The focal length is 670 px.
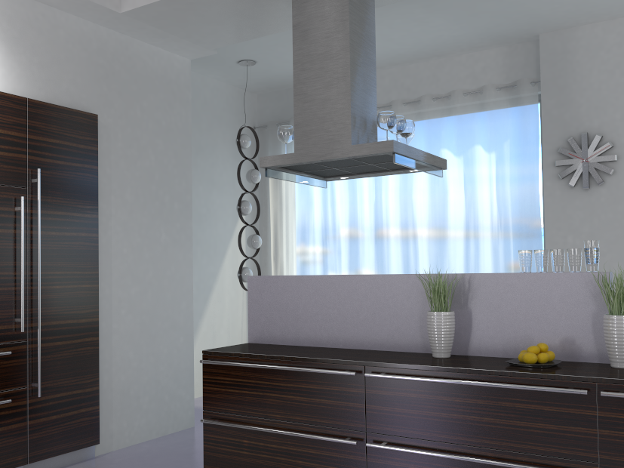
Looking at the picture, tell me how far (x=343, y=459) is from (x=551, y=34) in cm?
461

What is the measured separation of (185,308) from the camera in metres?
5.68

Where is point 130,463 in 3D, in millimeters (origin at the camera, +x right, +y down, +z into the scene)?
(-1270, 1605, 4592)

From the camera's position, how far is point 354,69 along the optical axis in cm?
424

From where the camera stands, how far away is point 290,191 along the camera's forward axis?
7851 millimetres

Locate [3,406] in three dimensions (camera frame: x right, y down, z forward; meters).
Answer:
(-1.94, 1.08, 4.10)

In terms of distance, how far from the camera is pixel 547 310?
3468 millimetres

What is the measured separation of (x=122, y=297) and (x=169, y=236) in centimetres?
71

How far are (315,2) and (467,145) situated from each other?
2926mm

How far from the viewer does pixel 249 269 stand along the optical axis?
6.73 m

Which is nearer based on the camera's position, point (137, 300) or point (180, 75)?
point (137, 300)

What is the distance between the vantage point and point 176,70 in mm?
5726

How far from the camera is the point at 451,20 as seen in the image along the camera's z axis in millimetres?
5948

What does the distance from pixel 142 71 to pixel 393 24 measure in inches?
88.4

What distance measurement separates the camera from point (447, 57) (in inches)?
275

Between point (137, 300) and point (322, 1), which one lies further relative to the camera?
point (137, 300)

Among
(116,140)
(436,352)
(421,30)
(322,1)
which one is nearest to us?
(436,352)

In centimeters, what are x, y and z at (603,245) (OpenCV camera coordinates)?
(256, 10, 601)

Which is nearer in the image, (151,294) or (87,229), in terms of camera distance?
(87,229)

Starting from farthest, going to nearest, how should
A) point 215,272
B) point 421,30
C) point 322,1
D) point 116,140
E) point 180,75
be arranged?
point 215,272, point 421,30, point 180,75, point 116,140, point 322,1

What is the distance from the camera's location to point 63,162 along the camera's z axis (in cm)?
459

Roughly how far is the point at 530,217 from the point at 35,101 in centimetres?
444

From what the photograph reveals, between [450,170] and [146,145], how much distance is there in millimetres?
3124
